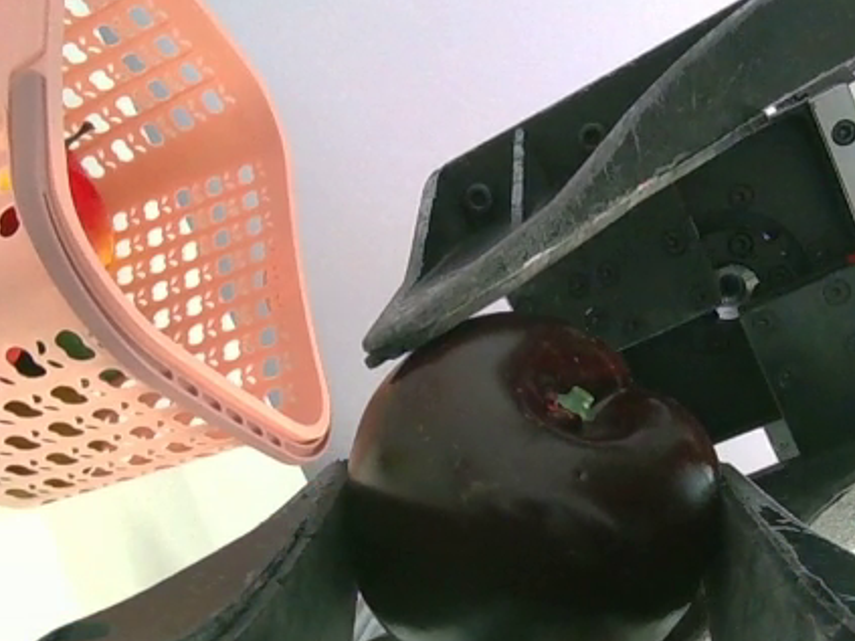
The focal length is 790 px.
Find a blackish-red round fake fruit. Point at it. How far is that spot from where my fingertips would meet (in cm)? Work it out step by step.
Where the fingertips would meet: at (535, 484), depth: about 14.9 cm
Blackish-red round fake fruit: at (522, 506), depth: about 10.9 cm
Forward = object depth - fingertip depth = 10.9 - 14.9 = -4.0 cm
Right of the fingertips: about -0.1 cm
Down from the fingertips: about -0.2 cm
Distance = sqrt(forward^2 + right^2 + down^2) = sqrt((-4.0)^2 + (-0.1)^2 + (-0.2)^2) = 4.0 cm
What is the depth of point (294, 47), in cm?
75.7
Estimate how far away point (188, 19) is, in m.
0.477
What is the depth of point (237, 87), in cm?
52.0
